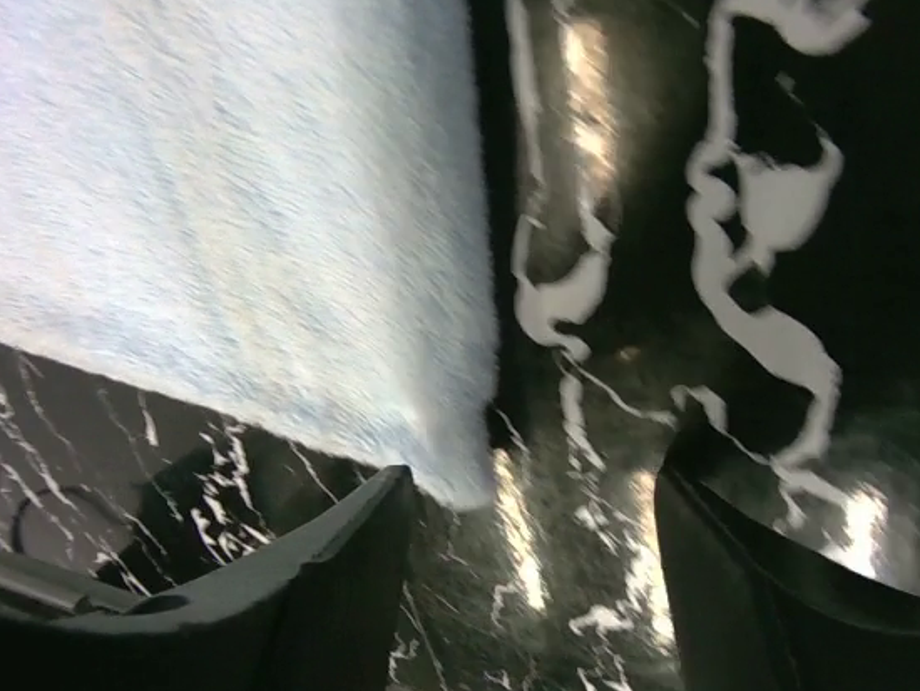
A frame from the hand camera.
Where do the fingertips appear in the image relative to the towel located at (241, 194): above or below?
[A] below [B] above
A
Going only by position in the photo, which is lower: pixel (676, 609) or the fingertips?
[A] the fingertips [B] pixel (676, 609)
B
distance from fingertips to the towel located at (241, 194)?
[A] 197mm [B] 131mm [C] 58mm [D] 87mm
D
